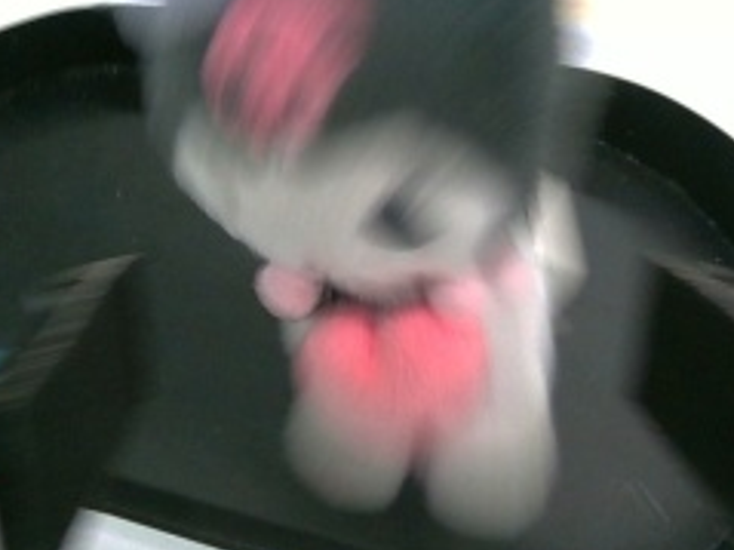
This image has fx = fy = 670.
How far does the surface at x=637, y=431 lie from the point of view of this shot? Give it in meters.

The camera is 0.183 meters from the surface at x=637, y=431.

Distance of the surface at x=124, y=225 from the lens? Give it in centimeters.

Somewhere near 21.8 centimeters.

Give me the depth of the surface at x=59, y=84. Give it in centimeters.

About 24.6 centimeters from the camera.

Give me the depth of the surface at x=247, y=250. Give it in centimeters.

I'd say 21.3 centimeters.

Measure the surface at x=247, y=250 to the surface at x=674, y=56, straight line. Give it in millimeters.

roughly 174 millimeters

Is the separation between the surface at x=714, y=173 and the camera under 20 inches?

Yep.

